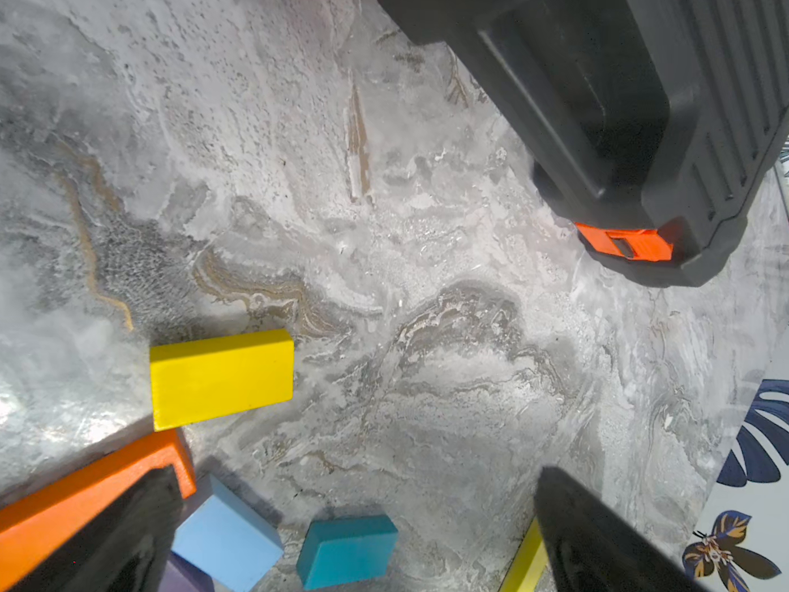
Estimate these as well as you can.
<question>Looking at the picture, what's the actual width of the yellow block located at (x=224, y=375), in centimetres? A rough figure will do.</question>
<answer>3</answer>
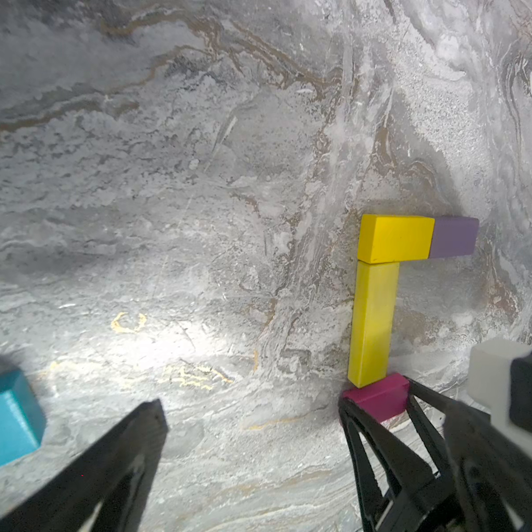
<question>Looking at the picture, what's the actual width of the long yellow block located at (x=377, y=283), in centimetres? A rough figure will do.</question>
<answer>3</answer>
